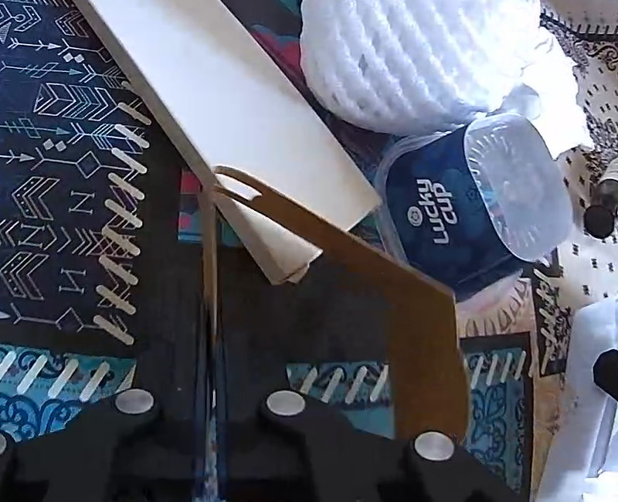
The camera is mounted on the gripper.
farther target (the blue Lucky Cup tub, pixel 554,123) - pixel 554,123
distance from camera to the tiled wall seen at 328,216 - no tiled wall in this image
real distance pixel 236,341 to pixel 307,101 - 4.7 inches
